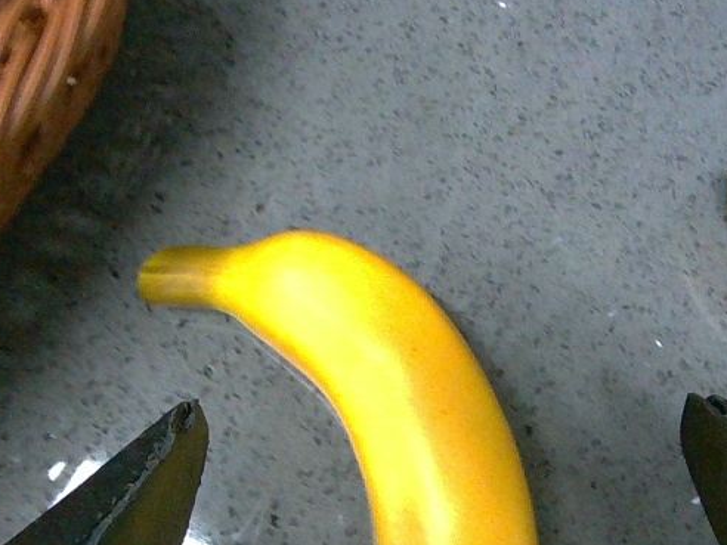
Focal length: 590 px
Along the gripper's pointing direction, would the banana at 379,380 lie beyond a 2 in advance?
No.
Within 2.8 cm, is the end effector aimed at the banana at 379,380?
Yes.
